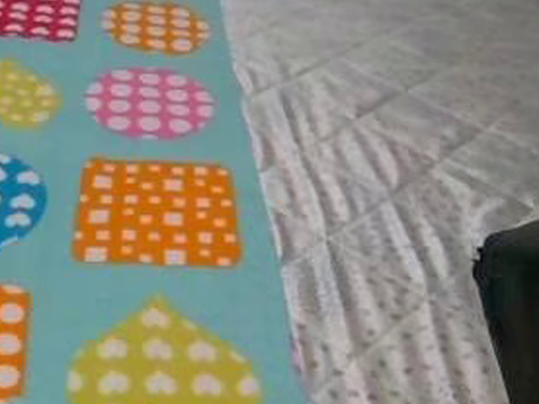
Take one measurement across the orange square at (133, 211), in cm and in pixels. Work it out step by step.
True size ≈ 13.4 cm
Endpoints: (78, 210), (236, 215)
Apparent size = √((236 − 78)² + (215 − 210)²) = 158 px
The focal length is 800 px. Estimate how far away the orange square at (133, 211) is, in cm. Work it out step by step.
Depth = focal length × true size / apparent size = 800 × 13.4 / 158 = 67.8 cm
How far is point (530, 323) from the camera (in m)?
0.09
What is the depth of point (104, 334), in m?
0.56
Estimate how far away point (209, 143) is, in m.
0.77
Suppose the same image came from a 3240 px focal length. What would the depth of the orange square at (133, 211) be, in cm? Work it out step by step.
Depth = focal length × true size / apparent size = 3240 × 13.4 / 158 = 274.8 cm
